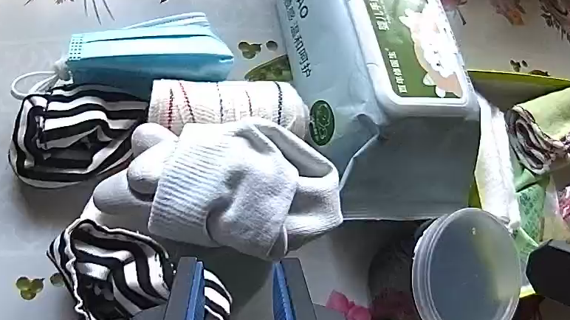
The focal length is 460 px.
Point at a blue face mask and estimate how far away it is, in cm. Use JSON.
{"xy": [177, 46], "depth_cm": 22.3}
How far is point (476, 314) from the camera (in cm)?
19.2
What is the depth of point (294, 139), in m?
0.191
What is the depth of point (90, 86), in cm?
22.6
